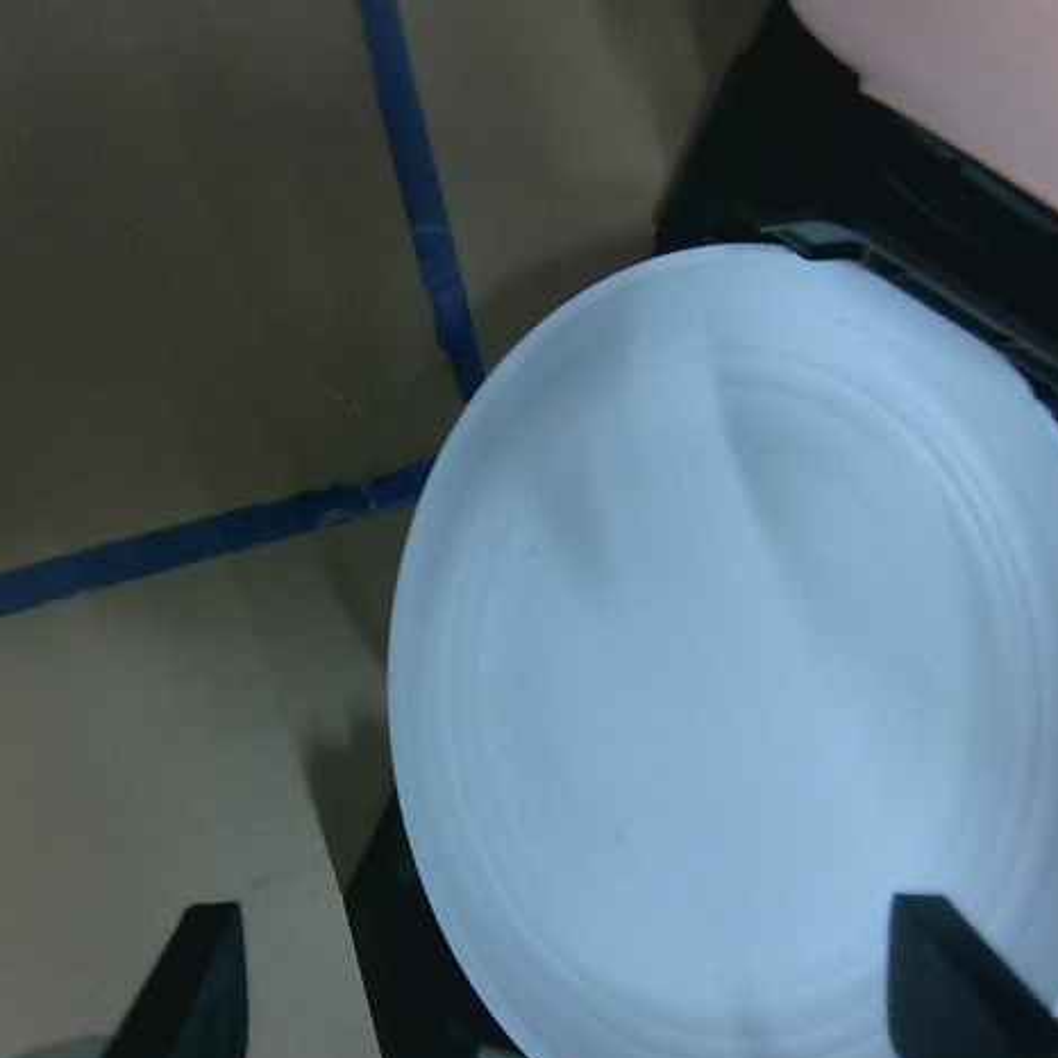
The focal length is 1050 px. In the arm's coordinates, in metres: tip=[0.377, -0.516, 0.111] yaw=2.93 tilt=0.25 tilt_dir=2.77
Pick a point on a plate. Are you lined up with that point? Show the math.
Plate: at (766, 648)
Where the gripper would land: (462, 777)
Gap right in the image ≈ 0.087 m
Gap up in the image ≈ 0.015 m
Image right, in the arm's axes = (cos(yaw), sin(yaw)) = (cos(2.93), sin(2.93)) = (-0.978, 0.210)
Image up, in the arm's axes = (-sin(yaw), cos(yaw)) = (-0.210, -0.978)
Move = gap right × image right + gap up × image up = 0.087 × (-0.978, 0.210) + 0.015 × (-0.210, -0.978) = (-0.088, 0.004) m
Goal = tip + move = (0.377, -0.516) + (-0.088, 0.004) = (0.289, -0.512) m
Length of the move = √((-0.088)² + 0.004²) = 0.088 m
Lined up (within 0.02 m)? 0.088 ≥ 0.02, so no
